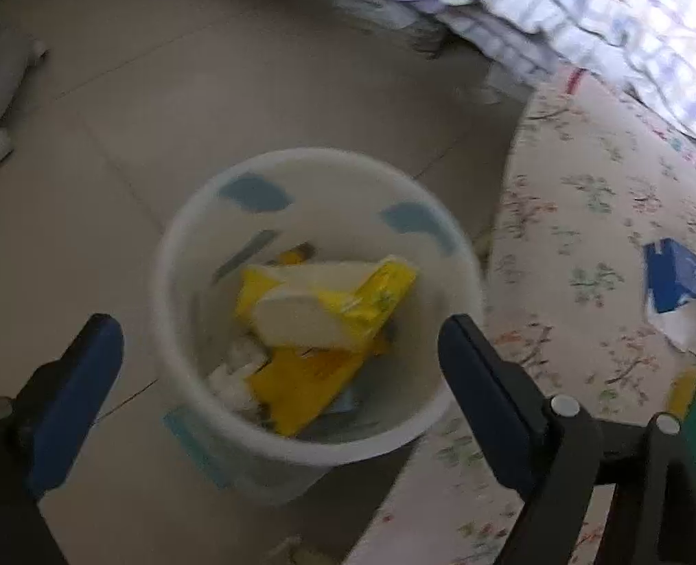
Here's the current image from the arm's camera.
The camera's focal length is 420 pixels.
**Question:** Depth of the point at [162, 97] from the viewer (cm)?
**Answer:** 66.1 centimetres

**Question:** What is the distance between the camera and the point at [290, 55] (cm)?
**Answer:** 76.8 centimetres

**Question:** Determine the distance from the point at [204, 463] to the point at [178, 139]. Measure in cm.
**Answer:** 51.7 centimetres

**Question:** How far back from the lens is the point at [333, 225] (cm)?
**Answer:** 32.3 centimetres

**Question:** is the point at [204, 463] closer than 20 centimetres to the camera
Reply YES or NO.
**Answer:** NO

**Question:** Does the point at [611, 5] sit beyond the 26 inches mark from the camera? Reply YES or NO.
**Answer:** NO

